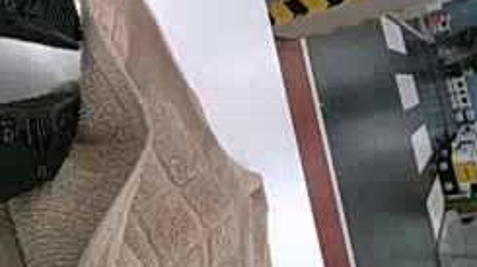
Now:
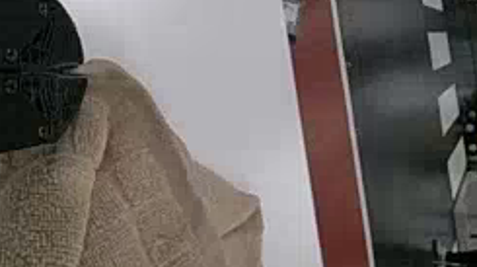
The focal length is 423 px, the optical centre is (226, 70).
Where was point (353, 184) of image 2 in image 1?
[337, 224]
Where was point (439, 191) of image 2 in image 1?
[421, 233]
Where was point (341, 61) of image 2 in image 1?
[317, 106]
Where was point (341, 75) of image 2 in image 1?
[318, 120]
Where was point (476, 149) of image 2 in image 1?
[452, 187]
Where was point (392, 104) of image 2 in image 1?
[367, 143]
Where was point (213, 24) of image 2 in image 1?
[208, 17]
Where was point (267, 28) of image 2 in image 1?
[255, 29]
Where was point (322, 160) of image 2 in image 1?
hidden
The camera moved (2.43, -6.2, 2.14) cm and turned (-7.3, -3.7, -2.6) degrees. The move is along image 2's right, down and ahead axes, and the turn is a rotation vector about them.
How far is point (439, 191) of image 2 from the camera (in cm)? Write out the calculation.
Match in image 1: (421, 233)
Lens distortion: small
Corrected for the turn = (421, 233) rotated by (7.3, 3.7, 2.6) degrees = (440, 187)
Disparity in y = 187 − 191 = -4 px, too small to triangulate
Depth by eye ≈ 525.0 cm
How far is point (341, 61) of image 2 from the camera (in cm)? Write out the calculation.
Match in image 1: (317, 106)
Lens distortion: small
Corrected for the turn = (317, 106) rotated by (7.3, 3.7, 2.6) degrees = (345, 57)
Disparity in x = 345 − 341 = 4 px, too small to triangulate
Depth by eye ≈ 295.6 cm
